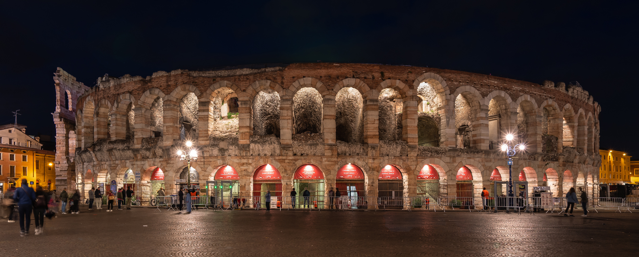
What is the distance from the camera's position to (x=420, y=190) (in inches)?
1005

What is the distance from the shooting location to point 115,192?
89.5 ft

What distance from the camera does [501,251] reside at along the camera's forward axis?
26.8 ft

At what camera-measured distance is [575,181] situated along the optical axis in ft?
99.3

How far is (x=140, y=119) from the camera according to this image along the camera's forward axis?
27.0m

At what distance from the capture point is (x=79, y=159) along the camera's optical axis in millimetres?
30828

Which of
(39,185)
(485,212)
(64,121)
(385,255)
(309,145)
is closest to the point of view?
(385,255)

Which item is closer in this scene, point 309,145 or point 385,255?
point 385,255

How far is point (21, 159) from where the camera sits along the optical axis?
53.4 metres

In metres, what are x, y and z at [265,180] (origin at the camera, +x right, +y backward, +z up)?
(-3.05, -24.61, -2.91)

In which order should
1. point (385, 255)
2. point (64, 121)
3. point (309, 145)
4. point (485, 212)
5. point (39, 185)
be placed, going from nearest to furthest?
1. point (385, 255)
2. point (39, 185)
3. point (485, 212)
4. point (309, 145)
5. point (64, 121)

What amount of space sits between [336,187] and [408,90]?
7.02 metres

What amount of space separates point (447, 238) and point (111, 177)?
954 inches

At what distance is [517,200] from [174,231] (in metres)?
15.9

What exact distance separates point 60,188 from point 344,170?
2691 centimetres

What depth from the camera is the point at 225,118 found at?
28594 mm

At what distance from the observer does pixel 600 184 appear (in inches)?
1334

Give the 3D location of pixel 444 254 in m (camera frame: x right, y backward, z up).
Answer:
(2.22, -7.76, -2.24)

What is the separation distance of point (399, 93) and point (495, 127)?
7.33 meters

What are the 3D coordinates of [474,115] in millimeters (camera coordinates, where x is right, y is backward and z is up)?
(9562, -26766, 826)

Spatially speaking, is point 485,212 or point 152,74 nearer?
point 485,212

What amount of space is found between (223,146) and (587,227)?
58.9ft

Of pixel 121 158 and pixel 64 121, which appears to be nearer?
pixel 121 158
